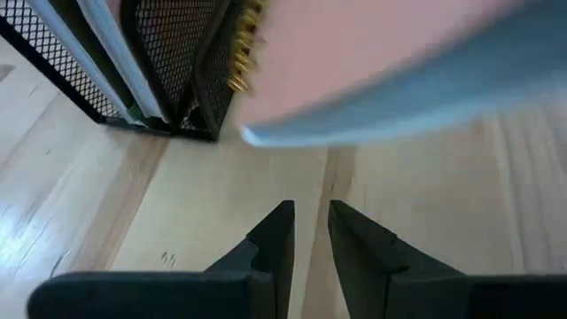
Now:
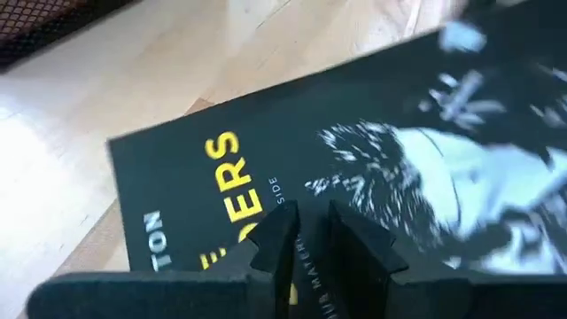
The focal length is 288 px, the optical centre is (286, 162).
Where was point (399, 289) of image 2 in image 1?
on the gripper
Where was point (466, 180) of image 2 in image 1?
out of view
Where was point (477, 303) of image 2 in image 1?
on the gripper
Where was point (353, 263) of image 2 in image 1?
on the gripper
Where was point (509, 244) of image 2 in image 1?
out of view
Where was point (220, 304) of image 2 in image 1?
on the gripper
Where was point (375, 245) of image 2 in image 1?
on the gripper
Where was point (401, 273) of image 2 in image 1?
on the gripper
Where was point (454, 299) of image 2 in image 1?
on the gripper
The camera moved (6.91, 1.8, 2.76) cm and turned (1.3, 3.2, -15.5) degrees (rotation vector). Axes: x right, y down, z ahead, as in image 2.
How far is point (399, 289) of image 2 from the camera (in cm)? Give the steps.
Same point in image 1: it moves with the camera, so can't triangulate
Estimated depth ~ 5.2 cm
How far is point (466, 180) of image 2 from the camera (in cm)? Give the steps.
Same point in image 1: out of view, so can't triangulate
Estimated depth ~ 13.3 cm
